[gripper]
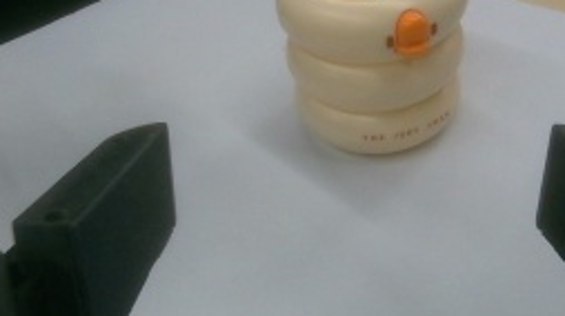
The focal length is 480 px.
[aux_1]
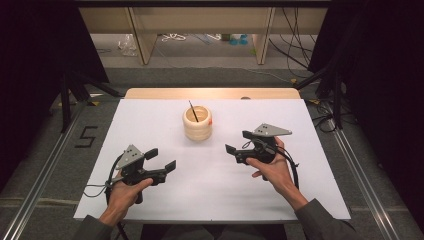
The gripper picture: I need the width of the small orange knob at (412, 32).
1.8 cm

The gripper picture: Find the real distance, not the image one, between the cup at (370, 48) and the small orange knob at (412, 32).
2.1 cm

